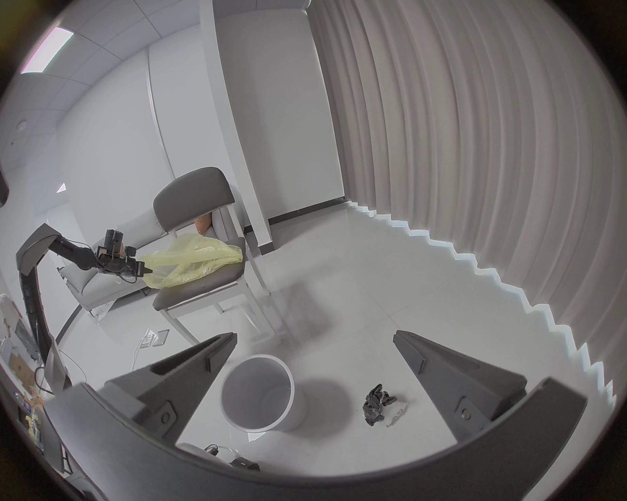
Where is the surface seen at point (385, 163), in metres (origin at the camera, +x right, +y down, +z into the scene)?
(0.646, -0.782, 1.350)

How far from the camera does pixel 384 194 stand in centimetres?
150.8

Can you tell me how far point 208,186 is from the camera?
666mm

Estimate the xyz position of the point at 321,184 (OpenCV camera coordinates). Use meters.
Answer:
(0.112, -0.859, 2.111)

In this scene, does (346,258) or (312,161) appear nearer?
(346,258)

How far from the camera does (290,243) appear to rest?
1593mm

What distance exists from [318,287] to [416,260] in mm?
659

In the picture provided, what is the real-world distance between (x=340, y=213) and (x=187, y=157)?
192.9 cm

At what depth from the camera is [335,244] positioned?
1408 mm

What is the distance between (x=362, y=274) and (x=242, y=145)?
1.33 metres

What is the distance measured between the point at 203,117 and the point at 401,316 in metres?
2.47

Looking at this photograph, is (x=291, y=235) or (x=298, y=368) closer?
(x=298, y=368)

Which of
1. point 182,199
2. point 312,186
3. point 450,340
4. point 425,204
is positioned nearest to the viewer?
point 450,340

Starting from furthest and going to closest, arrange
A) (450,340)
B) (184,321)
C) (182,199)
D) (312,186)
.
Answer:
(312,186)
(184,321)
(182,199)
(450,340)

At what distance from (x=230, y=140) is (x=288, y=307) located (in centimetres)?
124.2

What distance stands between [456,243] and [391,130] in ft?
3.16

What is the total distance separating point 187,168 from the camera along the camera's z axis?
1.55 metres

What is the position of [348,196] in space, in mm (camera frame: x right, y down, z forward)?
(480, -729, 2193)

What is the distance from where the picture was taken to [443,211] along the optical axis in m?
0.95

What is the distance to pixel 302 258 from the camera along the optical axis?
4.342 ft

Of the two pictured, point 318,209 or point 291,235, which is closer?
point 291,235

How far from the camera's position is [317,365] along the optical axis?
611 millimetres

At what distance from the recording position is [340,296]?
0.91 m
